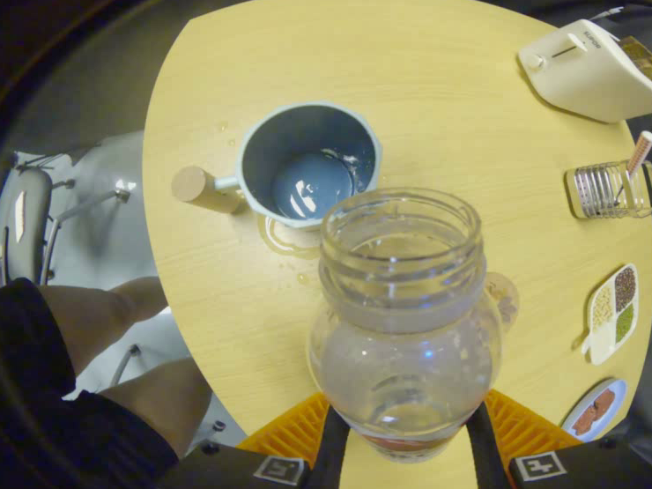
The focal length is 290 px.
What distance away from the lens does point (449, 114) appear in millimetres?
290

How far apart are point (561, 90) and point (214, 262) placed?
1.604 ft

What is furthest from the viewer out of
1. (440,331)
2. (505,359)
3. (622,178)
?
(505,359)

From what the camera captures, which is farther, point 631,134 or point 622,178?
point 631,134

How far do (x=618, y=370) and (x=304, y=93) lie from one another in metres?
0.725

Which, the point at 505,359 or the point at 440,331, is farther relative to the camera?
the point at 505,359

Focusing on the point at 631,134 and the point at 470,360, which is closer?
the point at 470,360

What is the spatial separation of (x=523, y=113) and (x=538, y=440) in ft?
1.376

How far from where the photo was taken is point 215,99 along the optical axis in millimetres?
287

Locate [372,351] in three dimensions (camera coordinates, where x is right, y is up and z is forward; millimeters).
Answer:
(12, -35, 78)

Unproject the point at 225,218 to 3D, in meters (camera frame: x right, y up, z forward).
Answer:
(-0.105, 0.031, 0.283)

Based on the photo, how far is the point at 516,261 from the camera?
28.4cm

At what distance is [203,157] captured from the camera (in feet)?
0.933

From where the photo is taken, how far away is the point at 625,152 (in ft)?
0.924

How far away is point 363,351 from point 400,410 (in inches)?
1.05

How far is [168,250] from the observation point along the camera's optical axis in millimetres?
281

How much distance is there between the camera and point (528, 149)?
288 millimetres

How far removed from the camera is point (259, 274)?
0.924 ft

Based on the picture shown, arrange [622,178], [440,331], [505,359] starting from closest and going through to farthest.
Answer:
[440,331] < [622,178] < [505,359]

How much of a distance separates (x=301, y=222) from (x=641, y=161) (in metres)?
0.328

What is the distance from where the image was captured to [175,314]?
276mm

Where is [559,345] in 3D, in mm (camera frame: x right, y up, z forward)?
(311, -156, 275)

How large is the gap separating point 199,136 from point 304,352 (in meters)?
0.295
